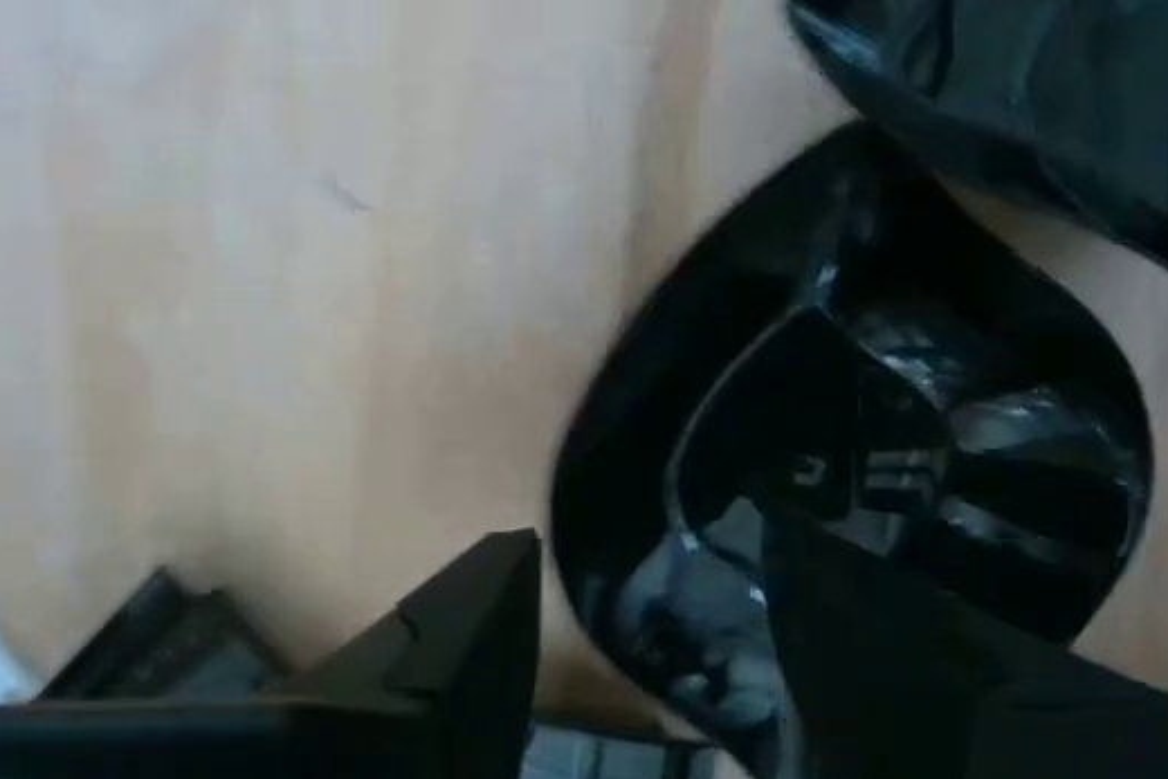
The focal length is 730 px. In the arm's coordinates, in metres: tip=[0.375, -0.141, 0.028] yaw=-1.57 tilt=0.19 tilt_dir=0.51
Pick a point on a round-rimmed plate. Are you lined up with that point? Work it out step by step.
Round-rimmed plate: at (908, 452)
Going straight down, the gripper lands at: (645, 489)
Error right in the picture ≈ 0.045 m
Error up in the picture ≈ 0.009 m
Picture right, in the arm's axes = (cos(yaw), sin(yaw)) = (cos(-1.57), sin(-1.57)) = (0.001, -1.000)
Picture up, in the arm's axes = (-sin(yaw), cos(yaw)) = (1.000, 0.001)
Move = error right × picture right + error up × picture up = 0.045 × (0.001, -1.000) + 0.009 × (1.000, 0.001) = (0.009, -0.045) m
Target = tip + move = (0.375, -0.141) + (0.009, -0.045) = (0.384, -0.186) m
Distance to move = √(0.009² + (-0.045)²) = 0.046 m
Lined up (within 0.02 m)? 0.046 ≥ 0.02, so no
